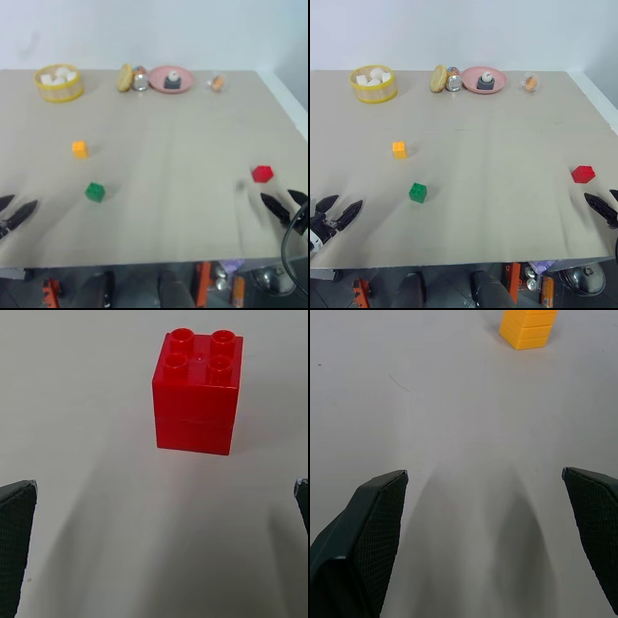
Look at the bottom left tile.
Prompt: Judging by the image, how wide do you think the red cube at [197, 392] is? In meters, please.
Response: 0.027 m

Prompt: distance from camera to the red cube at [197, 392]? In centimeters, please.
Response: It's 12.0 cm away.

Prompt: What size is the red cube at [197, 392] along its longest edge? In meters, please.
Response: I'd put the red cube at [197, 392] at 0.042 m.

